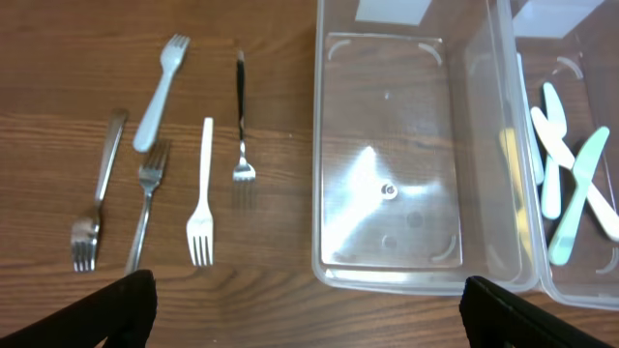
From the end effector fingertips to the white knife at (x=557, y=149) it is 0.402m.
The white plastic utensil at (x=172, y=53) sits 0.383m from the camera.
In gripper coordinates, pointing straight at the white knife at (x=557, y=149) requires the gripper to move down.
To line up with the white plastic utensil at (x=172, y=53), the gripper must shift left.
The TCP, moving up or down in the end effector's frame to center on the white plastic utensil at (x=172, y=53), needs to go 0.037m up.
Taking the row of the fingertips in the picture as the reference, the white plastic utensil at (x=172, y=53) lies above it.
